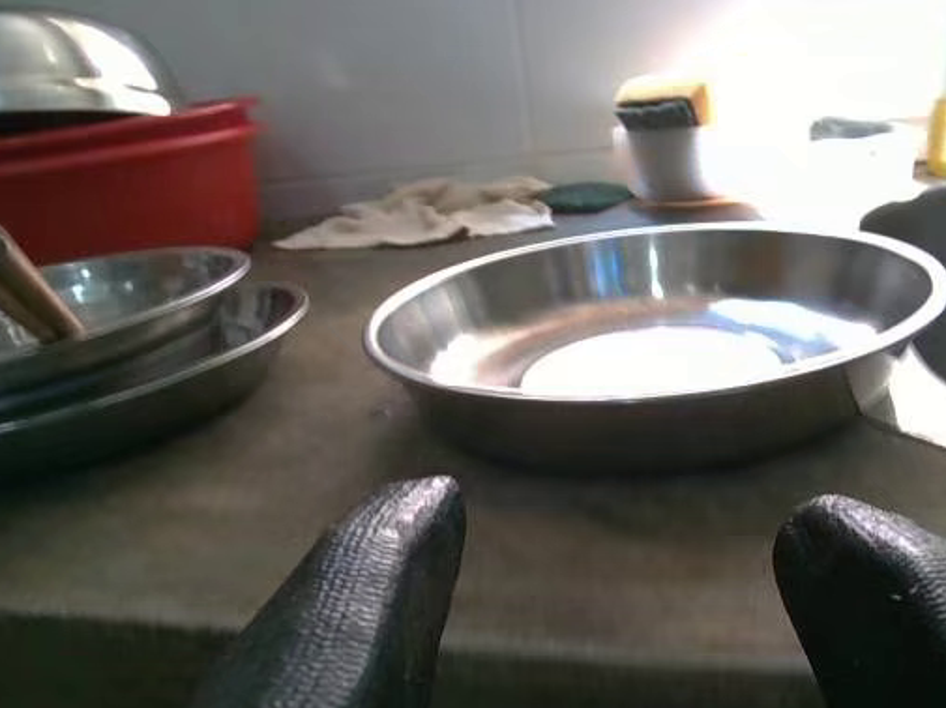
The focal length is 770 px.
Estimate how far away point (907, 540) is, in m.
0.08
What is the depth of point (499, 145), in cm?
67.7
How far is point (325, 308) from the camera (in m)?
0.41
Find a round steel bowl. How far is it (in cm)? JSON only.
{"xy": [686, 343], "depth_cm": 29.0}
